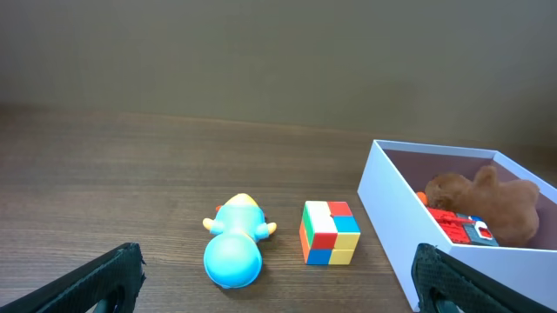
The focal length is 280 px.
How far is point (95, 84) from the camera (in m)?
0.568
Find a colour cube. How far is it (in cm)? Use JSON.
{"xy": [329, 229], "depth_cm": 28.2}
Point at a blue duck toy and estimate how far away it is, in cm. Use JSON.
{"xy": [232, 261], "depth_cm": 24.7}
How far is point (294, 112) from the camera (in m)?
0.620
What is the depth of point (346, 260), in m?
0.304
